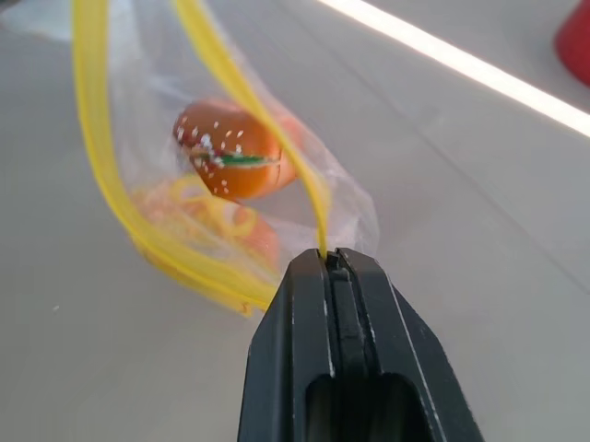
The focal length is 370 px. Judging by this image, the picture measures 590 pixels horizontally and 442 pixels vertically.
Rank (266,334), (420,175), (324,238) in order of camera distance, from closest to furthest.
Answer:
1. (266,334)
2. (324,238)
3. (420,175)

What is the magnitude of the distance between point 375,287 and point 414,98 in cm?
27.1

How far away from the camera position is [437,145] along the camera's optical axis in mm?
282

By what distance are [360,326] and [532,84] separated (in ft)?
1.154

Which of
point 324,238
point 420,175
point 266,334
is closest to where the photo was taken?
point 266,334

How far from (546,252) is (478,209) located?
0.174ft

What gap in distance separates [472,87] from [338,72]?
117mm

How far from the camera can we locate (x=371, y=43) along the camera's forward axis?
1.067 ft

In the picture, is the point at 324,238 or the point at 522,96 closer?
the point at 324,238

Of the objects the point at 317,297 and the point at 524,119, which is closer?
the point at 317,297

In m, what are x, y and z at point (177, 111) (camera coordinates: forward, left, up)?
(0.234, 0.074, 0.072)

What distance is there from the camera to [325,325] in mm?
62

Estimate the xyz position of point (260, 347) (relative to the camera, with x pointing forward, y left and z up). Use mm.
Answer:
(64, 5, -22)

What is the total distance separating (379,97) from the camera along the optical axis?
0.299 metres

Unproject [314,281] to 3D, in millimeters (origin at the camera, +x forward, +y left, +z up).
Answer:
(73, -5, -12)

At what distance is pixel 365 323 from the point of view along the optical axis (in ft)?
0.212

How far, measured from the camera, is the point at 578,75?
1.047ft

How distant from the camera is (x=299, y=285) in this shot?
7.1 cm

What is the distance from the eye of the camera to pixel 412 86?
1.006 feet

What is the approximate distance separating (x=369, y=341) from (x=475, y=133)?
0.280m

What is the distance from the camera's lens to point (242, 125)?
7.87 inches

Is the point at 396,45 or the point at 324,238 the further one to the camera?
the point at 396,45

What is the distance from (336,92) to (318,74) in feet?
0.079
